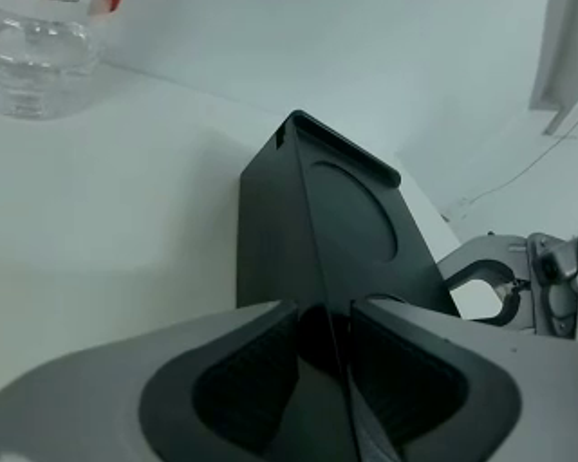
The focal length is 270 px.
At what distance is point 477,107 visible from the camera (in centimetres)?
65.5

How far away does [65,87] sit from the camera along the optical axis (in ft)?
0.456

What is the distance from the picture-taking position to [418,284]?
0.537ft

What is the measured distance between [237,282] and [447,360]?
0.128m

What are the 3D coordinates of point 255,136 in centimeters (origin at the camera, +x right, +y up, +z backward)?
(-3.7, 10.0, -27.8)

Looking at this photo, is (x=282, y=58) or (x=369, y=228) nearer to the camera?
(x=369, y=228)

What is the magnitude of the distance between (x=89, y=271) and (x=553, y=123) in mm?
2036

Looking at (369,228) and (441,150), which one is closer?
(369,228)

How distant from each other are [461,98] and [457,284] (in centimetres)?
58.6

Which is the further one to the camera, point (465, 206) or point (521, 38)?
point (465, 206)

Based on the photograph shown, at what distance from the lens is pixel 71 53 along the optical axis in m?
0.121

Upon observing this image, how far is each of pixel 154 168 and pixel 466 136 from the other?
1.057m

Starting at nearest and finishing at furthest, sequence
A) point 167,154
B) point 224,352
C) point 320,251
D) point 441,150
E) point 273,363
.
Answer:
1. point 224,352
2. point 273,363
3. point 320,251
4. point 167,154
5. point 441,150

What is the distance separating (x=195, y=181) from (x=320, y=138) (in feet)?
0.317

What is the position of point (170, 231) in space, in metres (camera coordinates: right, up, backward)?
(-0.071, -0.002, -0.160)

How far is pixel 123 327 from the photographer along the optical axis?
118 millimetres

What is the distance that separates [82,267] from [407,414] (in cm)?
14.4

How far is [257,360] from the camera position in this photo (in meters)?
0.088

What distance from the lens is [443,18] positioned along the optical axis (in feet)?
0.944

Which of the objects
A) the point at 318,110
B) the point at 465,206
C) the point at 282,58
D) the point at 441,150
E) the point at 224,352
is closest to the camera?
the point at 224,352

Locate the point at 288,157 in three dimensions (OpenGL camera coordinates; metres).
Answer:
(-0.001, 0.044, -0.160)

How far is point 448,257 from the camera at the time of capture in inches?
8.42

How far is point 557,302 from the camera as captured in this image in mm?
150
